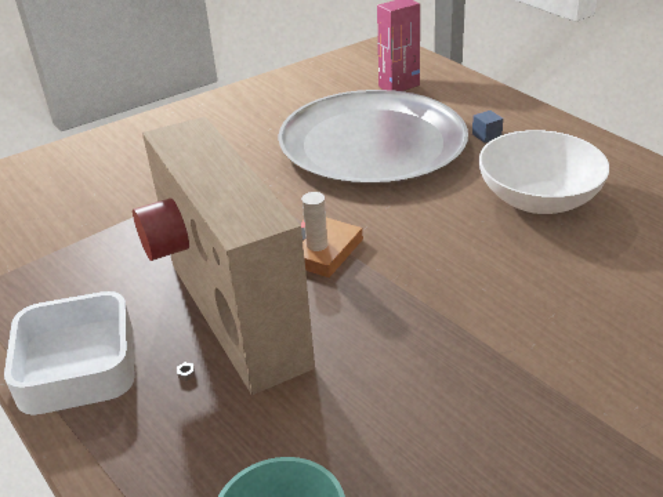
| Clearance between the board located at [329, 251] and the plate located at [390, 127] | 66 mm |
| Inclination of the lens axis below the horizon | 37 deg |
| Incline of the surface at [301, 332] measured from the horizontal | 90 deg |
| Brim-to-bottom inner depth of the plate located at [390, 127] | 14 mm |
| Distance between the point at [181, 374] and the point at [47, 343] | 129 mm |
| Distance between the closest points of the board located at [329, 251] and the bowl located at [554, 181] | 137 mm |
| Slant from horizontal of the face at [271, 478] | 87 deg |
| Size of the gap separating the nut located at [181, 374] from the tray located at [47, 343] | 35 mm |
